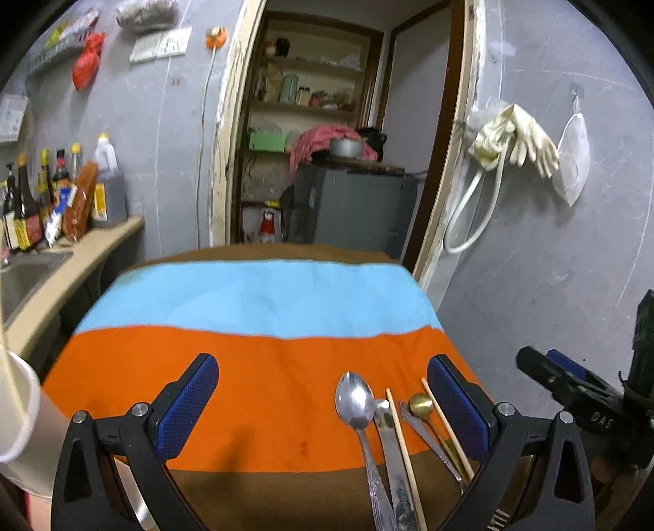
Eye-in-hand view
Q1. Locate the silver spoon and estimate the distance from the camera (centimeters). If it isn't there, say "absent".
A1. (354, 402), 20.7 centimeters

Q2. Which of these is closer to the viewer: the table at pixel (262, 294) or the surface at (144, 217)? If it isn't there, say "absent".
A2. The table at pixel (262, 294)

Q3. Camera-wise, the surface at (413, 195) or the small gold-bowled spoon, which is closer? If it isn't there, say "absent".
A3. The small gold-bowled spoon

